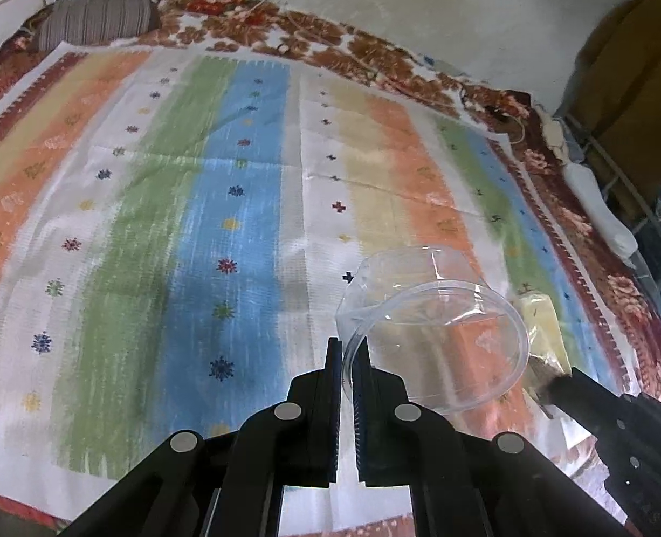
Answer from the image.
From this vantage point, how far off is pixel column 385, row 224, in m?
0.475

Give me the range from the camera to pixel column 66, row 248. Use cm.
28.2

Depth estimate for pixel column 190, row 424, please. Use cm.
24.1

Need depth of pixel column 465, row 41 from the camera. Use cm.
90.7

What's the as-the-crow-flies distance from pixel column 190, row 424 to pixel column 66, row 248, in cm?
23.7

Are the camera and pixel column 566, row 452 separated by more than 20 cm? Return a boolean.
true

